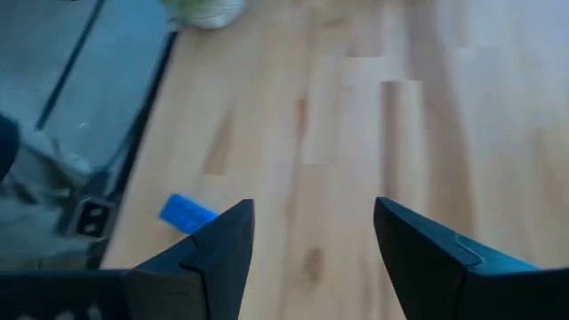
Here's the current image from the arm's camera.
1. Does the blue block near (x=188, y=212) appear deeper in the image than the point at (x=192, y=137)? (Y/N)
N
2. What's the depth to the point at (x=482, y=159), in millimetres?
301 mm
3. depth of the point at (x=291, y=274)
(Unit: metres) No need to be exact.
0.29 m
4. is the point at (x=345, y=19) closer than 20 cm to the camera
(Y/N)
N
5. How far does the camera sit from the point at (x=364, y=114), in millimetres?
349 mm
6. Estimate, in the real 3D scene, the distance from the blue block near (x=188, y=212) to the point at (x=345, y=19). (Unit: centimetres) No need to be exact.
34 cm
